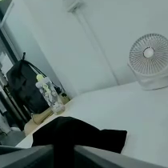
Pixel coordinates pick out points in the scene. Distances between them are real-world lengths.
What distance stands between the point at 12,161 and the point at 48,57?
0.82 meters

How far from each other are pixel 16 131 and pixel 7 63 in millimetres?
2134

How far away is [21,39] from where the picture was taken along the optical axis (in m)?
1.40

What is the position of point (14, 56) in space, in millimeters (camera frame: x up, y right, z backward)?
(415, -996, -1554)

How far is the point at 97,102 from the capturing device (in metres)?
0.56

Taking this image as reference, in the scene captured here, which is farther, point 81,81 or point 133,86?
point 81,81

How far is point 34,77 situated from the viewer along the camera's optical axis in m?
0.79

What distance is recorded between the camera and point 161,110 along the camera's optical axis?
301mm

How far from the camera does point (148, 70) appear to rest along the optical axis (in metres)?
0.37

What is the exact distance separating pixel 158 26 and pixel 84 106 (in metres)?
0.49

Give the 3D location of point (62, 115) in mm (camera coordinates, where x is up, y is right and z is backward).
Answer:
(-165, -108, -608)

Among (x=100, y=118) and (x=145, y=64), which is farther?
(x=100, y=118)

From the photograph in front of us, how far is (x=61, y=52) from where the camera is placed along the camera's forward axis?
76.2 cm

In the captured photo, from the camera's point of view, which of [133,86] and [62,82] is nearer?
[133,86]

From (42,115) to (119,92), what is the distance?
50.2cm

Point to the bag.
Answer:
(82, 134)

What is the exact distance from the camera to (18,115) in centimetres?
257.6

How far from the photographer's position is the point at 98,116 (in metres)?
0.44
